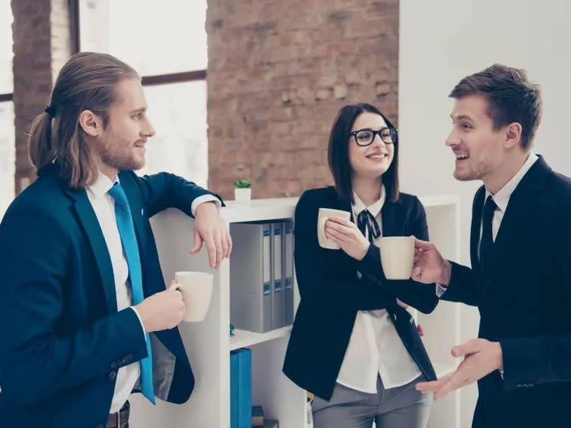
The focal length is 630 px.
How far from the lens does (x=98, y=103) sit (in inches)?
50.4

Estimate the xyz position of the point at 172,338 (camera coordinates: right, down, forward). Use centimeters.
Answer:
(-26, 28, 142)

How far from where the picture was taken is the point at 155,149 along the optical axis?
4.51 metres

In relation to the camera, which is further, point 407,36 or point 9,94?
point 9,94

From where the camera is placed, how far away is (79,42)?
4.88 meters

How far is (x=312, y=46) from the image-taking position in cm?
361

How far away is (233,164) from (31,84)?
204cm

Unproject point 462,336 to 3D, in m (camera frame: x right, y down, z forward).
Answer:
(0.80, 0.55, 2.82)

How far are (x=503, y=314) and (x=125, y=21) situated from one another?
13.7 ft

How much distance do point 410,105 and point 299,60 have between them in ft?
3.27

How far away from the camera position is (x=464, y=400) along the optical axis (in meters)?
2.81

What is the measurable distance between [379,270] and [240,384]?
1.62ft

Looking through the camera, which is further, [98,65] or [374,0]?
[374,0]

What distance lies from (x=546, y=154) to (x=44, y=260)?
2118mm

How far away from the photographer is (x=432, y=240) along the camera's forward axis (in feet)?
8.69

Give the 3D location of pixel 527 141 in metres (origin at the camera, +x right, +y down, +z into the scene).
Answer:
(0.54, -0.16, 1.40)

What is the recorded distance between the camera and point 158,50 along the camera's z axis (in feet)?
14.8

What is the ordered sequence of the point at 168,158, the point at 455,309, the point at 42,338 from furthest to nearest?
the point at 168,158 → the point at 455,309 → the point at 42,338

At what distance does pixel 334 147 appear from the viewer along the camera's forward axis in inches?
70.3

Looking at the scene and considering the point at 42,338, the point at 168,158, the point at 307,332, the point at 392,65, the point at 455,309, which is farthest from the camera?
the point at 168,158

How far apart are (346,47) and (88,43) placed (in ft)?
7.84

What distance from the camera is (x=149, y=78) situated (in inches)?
176

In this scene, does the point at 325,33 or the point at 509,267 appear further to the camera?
the point at 325,33
